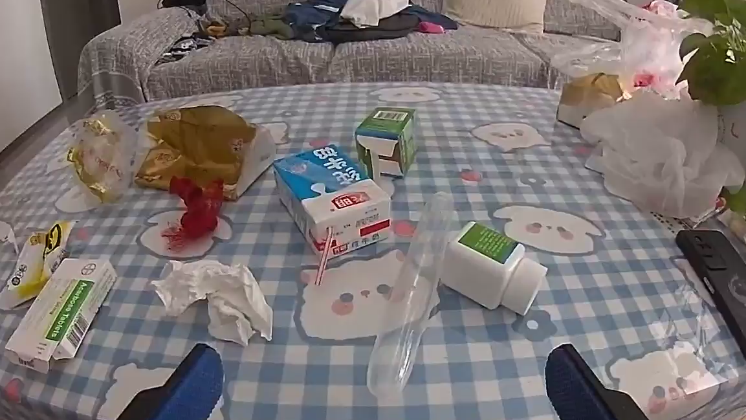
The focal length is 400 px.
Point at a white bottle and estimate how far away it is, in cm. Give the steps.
Position in the image: (487, 265)
Edges: (448, 245), (536, 293)
Apparent span = √((536 − 448)² + (293 − 245)²) = 100 px
Actual span ≈ 6.9 cm
Depth = focal length × actual span ÷ apparent span = 400 × 6.9 ÷ 100 = 27.6 cm
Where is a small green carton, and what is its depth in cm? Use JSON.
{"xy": [383, 134], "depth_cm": 38.8}
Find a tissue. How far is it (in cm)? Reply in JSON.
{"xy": [239, 309], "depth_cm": 25.2}
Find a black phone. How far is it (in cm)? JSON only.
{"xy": [706, 251], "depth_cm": 30.4}
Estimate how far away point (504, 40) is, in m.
1.242
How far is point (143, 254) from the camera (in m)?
0.318
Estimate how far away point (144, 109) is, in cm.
62.6
